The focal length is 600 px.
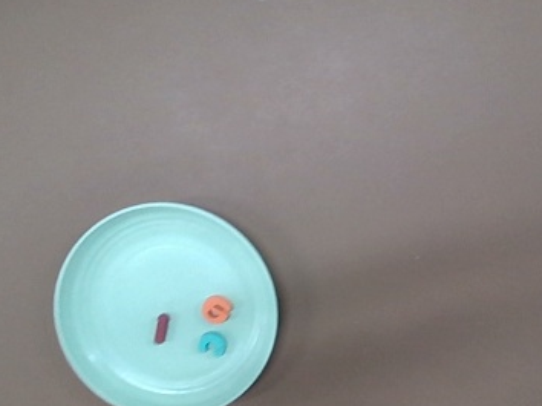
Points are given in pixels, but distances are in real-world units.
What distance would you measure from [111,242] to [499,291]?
1.165 ft

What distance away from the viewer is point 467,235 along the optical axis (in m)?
0.527

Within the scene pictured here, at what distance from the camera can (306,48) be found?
52.8 centimetres

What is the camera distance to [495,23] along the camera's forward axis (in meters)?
0.516

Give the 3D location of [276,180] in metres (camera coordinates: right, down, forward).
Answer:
(0.006, -0.019, 0.536)

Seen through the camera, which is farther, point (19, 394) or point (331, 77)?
point (19, 394)

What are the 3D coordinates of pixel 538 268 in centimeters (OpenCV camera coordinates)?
(24.5, 6.0, 52.4)

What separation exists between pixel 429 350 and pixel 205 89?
1.018ft

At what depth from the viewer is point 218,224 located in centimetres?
51.9

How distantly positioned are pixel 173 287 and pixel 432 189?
0.249m

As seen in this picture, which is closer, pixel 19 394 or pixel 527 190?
pixel 527 190

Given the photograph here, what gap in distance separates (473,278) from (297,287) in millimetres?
162

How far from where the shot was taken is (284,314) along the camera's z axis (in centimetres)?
54.2

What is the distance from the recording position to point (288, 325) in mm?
542

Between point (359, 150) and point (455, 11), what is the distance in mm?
143

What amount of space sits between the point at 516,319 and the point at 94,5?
467 millimetres

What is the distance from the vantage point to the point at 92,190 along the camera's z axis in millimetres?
548

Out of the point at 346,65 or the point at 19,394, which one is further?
the point at 19,394

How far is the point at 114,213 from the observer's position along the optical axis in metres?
0.522

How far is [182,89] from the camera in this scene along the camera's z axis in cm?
53.8

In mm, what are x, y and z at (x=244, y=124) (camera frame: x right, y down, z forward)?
(-23, -67, 536)
